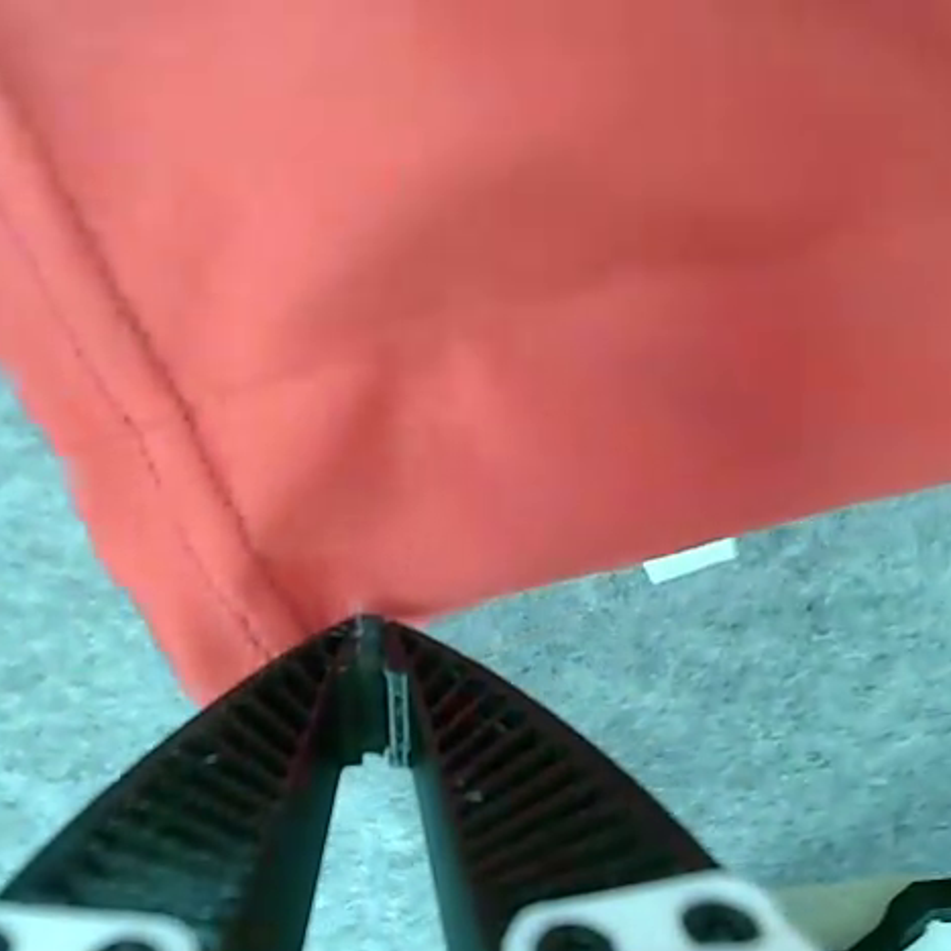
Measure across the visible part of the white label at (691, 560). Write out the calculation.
Real size ~ 1.5 cm
Edge pixels: (646, 574), (736, 548)
Apparent size = sqrt((736 - 646)**2 + (574 - 548)**2) = 94 px
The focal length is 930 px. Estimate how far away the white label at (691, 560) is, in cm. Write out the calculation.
Depth = focal length * real size / apparent size = 930 * 1.5 / 94 = 14.8 cm
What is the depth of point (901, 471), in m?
0.145
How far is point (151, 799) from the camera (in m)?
0.092
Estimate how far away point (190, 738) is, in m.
0.101
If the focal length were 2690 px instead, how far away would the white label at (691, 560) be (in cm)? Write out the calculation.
Depth = focal length * real size / apparent size = 2690 * 1.5 / 94 = 42.9 cm
